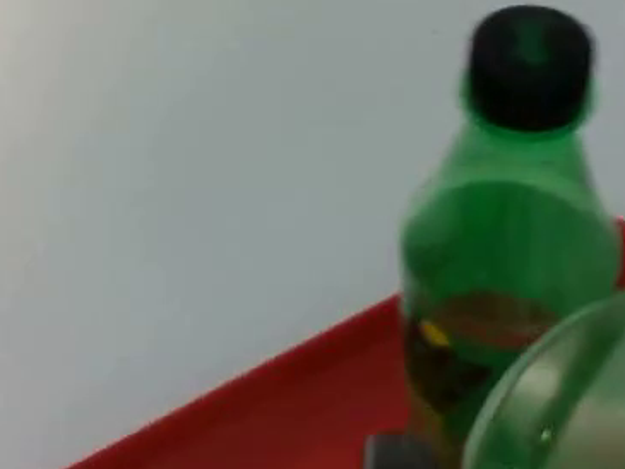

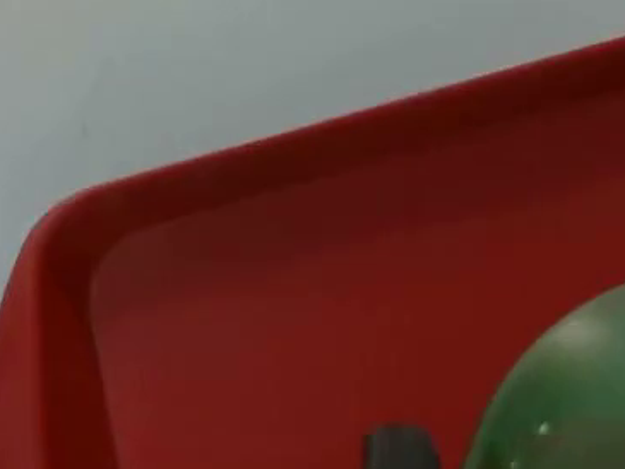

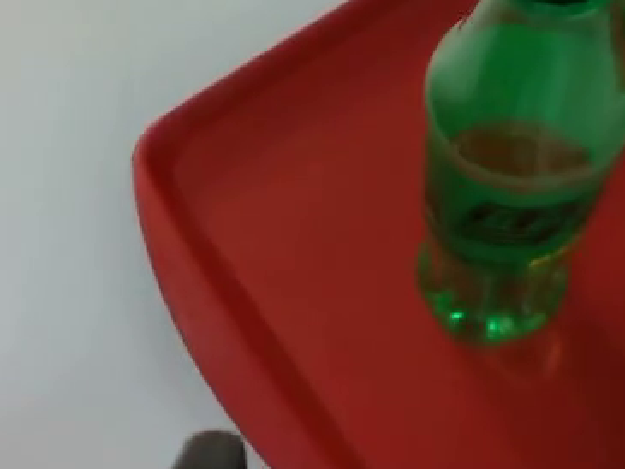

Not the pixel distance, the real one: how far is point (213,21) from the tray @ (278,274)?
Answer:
approximately 0.143 m
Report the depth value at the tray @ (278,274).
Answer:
approximately 0.467 m
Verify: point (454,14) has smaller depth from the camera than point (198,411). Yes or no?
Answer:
no
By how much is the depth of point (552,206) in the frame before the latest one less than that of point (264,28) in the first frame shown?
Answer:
0.315 m
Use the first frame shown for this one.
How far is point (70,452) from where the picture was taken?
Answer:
approximately 0.448 m
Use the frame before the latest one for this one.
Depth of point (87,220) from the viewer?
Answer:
approximately 0.297 m
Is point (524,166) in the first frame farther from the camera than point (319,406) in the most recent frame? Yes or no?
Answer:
no
